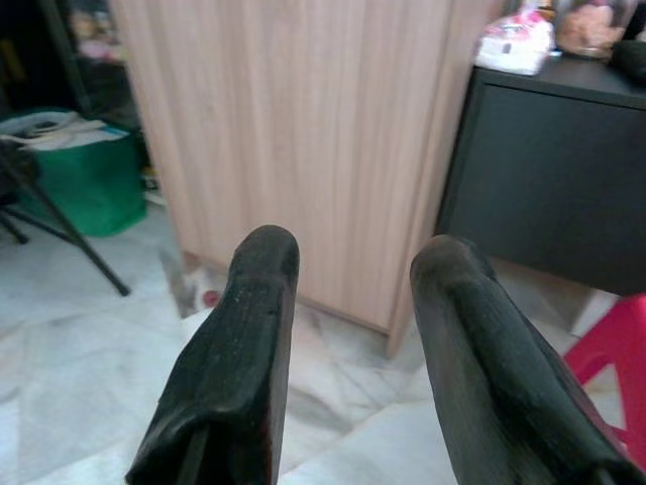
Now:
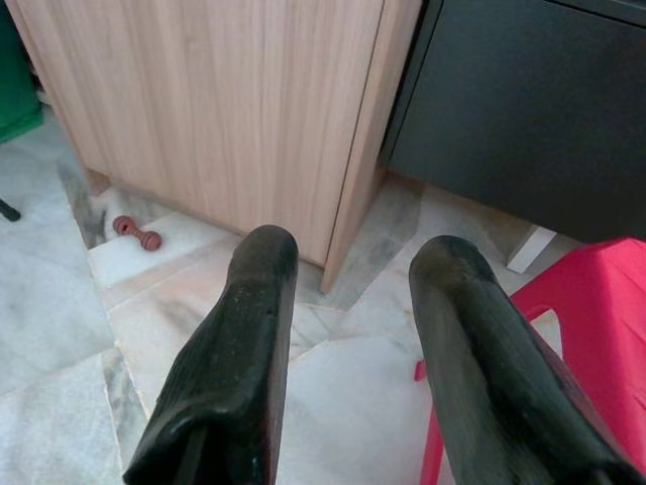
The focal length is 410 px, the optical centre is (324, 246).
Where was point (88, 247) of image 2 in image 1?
[181, 317]
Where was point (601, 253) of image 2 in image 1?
[643, 299]
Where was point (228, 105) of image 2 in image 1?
[307, 194]
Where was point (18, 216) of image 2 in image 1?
[128, 292]
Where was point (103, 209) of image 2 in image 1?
[193, 285]
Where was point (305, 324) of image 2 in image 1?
[373, 387]
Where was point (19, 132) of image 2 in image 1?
[129, 224]
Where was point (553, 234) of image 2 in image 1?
[615, 298]
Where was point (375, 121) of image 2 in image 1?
[431, 200]
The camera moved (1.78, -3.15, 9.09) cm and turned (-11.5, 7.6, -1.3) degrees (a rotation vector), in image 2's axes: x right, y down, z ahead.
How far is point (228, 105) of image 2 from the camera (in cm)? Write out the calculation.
Same point in image 1: (307, 194)
Lens distortion: small
Without the rotation = (307, 194) rotated by (11.5, -7.6, 1.3) degrees = (252, 104)
Disparity in x = 252 − 228 = 24 px
Pixels from centre = 252 − 324 = -72 px
Depth = (focal length × move right − pixels from centre × move ahead) ÷ disparity = (410 × 1.78 − (-72) × 9.09) ÷ 24 = (729.8 − (-654.48)) ÷ 24 = 1384.28 ÷ 24 = 57.7 cm
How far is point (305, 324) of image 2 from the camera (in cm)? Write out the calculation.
Same point in image 1: (373, 387)
Lens distortion: small
Without the rotation = (373, 387) rotated by (11.5, -7.6, 1.3) degrees = (315, 300)
Disparity in y = 300 − 324 = -24 px
Pixels from centre = 300 − 246 = 54 px
Depth = (focal length × move down − pixels from centre × move ahead) ÷ disparity = (410 × (-3.15) − 54 × 9.09) ÷ (-24) = (-1291.5 − 490.86) ÷ (-24) = -1782.36 ÷ (-24) = 74.3 cm
